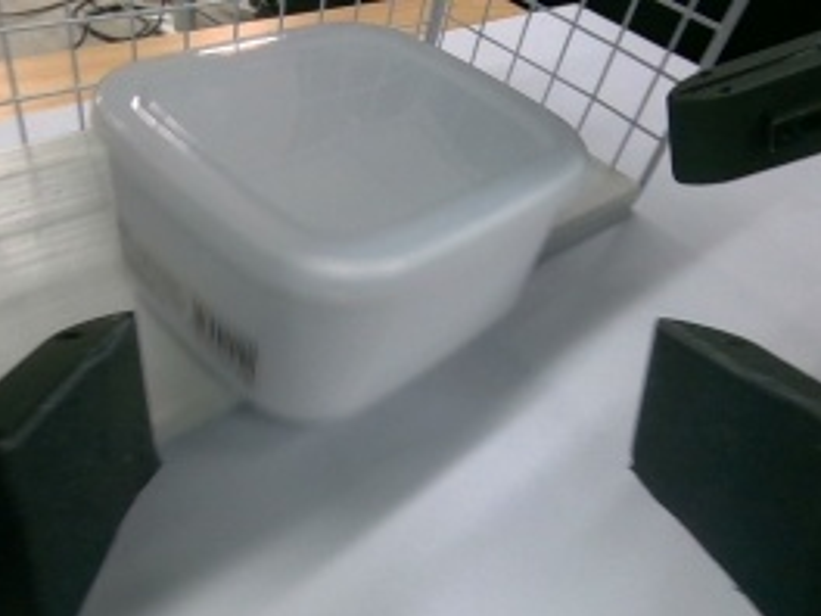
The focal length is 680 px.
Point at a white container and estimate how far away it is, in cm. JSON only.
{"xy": [374, 234], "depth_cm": 15.7}
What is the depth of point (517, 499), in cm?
21.5
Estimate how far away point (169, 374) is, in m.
0.205
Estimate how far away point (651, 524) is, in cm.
21.7
